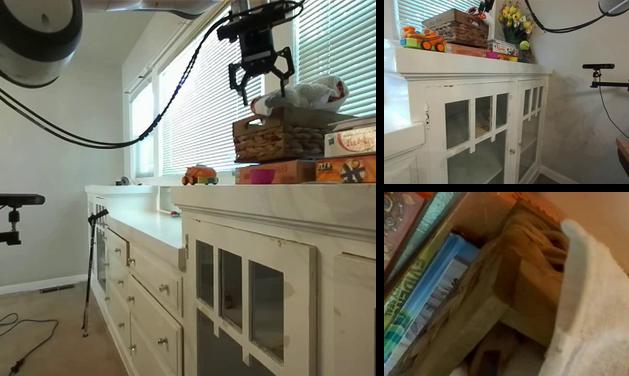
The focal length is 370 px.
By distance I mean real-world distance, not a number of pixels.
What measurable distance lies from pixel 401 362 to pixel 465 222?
0.144 meters

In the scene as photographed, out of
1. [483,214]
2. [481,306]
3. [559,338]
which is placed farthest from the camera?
[483,214]

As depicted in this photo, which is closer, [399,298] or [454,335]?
[454,335]

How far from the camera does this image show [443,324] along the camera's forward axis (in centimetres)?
24.4

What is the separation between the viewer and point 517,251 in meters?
0.207

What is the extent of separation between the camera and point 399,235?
30.6 cm

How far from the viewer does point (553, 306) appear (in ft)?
0.610

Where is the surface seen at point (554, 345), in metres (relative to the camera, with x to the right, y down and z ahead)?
(0.018, 0.023, 0.139)

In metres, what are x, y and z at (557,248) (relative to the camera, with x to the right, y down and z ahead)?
(0.033, -0.022, 0.238)

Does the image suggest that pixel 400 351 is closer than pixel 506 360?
No

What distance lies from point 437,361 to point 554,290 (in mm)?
72

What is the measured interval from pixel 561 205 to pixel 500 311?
179 millimetres

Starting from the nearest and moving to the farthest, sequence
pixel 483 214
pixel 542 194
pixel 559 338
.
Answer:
pixel 559 338 < pixel 483 214 < pixel 542 194

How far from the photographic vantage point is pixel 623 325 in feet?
0.485

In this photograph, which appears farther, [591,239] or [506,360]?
[506,360]

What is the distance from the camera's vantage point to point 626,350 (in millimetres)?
148

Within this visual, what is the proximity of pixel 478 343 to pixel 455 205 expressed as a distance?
5.34 inches

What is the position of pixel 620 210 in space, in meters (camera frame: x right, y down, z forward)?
(0.097, -0.062, 0.319)

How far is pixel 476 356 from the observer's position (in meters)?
0.194

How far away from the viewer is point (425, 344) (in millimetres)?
263

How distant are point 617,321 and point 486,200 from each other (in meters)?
0.160

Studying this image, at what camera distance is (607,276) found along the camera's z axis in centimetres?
14.8

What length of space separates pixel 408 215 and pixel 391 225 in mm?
17
